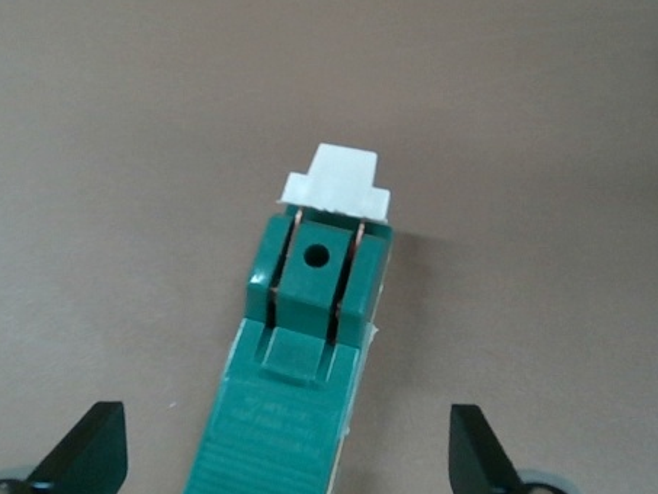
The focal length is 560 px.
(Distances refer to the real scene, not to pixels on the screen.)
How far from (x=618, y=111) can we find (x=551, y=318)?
0.114 meters

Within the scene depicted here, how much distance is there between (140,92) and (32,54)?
0.228ft

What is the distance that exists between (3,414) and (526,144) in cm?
25.1

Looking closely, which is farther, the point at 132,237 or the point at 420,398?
the point at 132,237

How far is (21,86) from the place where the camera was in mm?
287

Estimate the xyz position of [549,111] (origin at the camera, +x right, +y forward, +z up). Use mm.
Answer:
(107, 270, 66)

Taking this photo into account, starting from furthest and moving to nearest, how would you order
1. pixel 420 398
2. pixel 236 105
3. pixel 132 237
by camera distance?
pixel 236 105
pixel 132 237
pixel 420 398

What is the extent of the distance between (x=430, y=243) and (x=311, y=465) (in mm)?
108

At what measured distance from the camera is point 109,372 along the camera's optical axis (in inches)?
8.85

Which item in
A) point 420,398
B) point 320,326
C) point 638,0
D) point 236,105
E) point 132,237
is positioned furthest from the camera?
point 638,0

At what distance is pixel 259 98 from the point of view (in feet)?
0.915

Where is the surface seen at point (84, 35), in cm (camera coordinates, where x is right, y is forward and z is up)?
(-13.4, 30.0, 11.6)

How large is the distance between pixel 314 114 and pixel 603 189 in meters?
0.138

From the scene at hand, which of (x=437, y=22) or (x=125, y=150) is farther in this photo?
(x=437, y=22)

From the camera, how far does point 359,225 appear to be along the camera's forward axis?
197mm

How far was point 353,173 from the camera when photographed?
0.202 metres

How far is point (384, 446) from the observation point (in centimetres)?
20.9

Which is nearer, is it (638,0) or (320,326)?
(320,326)

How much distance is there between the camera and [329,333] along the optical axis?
19.4cm

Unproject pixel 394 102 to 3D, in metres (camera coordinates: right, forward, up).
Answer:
(0.032, 0.275, 0.071)

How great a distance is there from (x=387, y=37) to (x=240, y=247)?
13.9 centimetres

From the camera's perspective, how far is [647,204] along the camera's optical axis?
24.8 cm

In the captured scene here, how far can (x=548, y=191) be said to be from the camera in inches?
9.93
